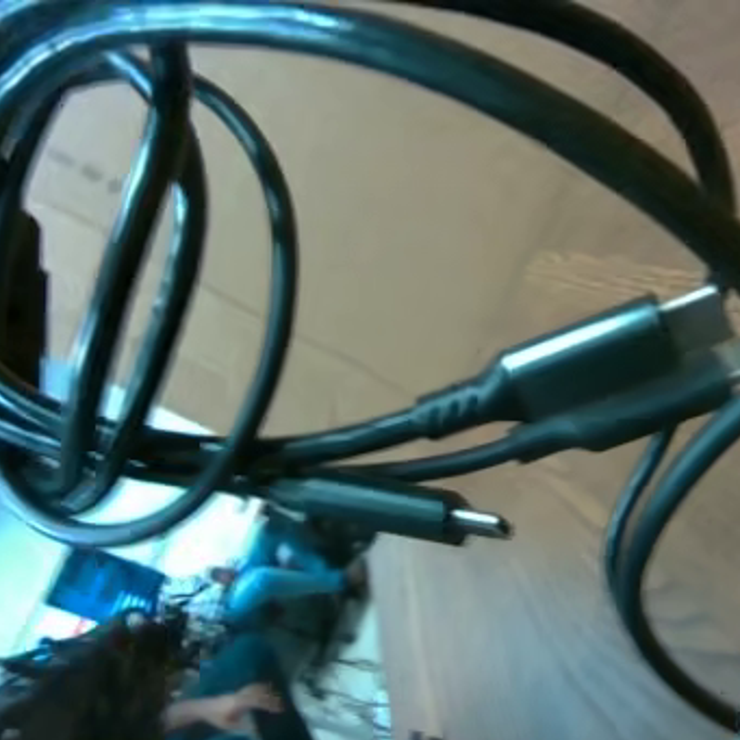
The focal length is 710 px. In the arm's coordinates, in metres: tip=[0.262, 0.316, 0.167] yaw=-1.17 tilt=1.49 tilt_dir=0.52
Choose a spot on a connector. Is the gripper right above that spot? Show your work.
Connector: at (374, 502)
Where the gripper would land: right of the image
Gap right in the image ≈ 0.005 m (measured in the arm's xy plane; from this camera angle, the point appears left of the landing spot)
Gap up in the image ≈ 0.013 m
Image right, in the arm's axes = (cos(yaw), sin(yaw)) = (cos(-1.17), sin(-1.17)) = (0.390, -0.921)
Image up, in the arm's axes = (-sin(yaw), cos(yaw)) = (0.921, 0.390)
Move = gap right * image right + gap up * image up = 0.005 * (0.390, -0.921) + 0.013 * (0.921, 0.390) = (0.014, 0.000) m
Target = tip + move = (0.262, 0.316) + (0.014, 0.000) = (0.276, 0.316) m
Length of the move = sqrt(0.014^2 + 0.000^2) = 0.014 m
Lined up (within 0.02 m)? 0.014 < 0.02, so yes
